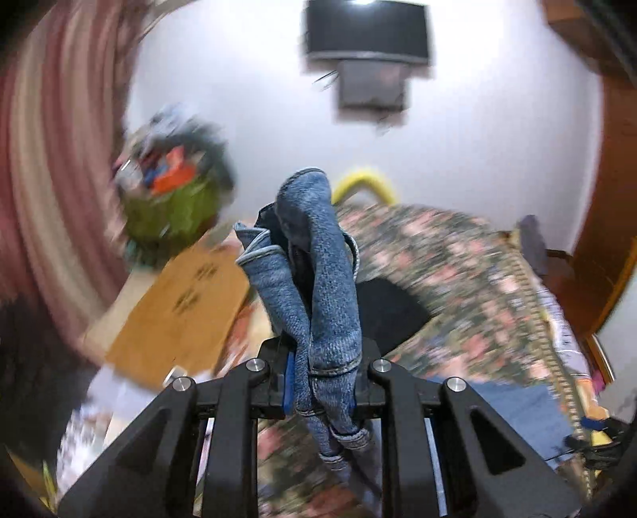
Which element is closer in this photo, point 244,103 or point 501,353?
point 501,353

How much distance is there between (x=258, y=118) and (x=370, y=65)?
29.77 inches

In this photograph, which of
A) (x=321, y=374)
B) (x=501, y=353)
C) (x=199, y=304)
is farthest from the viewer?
(x=199, y=304)

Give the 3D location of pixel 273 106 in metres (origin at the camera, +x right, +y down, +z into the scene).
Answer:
(-0.284, -0.924, 1.275)

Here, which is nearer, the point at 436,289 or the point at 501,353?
the point at 501,353

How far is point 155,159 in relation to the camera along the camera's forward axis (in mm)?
1236

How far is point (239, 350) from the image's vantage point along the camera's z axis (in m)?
0.53

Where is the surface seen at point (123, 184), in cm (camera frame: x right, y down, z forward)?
(-126.6, -46.7, 114.9)

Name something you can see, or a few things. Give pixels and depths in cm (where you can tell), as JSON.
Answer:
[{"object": "brown wooden board", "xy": [179, 303], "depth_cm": 58.9}, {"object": "green basket", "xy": [171, 211], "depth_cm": 121.7}, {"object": "blue denim pants", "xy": [319, 287]}, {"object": "black garment", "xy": [390, 311], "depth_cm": 52.8}]

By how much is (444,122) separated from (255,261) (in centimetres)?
159.0

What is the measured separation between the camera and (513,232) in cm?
145.1

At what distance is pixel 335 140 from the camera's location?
4.487ft

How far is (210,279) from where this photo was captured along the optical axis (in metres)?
0.68

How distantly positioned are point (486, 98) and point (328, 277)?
175.2cm

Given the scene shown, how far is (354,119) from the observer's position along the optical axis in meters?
1.28

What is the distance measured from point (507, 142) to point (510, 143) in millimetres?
25

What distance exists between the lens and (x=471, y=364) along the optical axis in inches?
13.93

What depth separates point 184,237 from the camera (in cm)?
131.6
